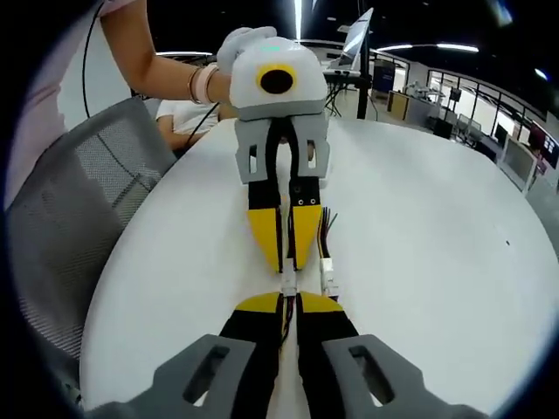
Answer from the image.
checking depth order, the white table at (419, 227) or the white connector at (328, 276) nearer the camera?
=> the white connector
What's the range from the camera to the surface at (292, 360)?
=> 9.5 cm
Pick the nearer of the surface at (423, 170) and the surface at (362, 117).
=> the surface at (423, 170)
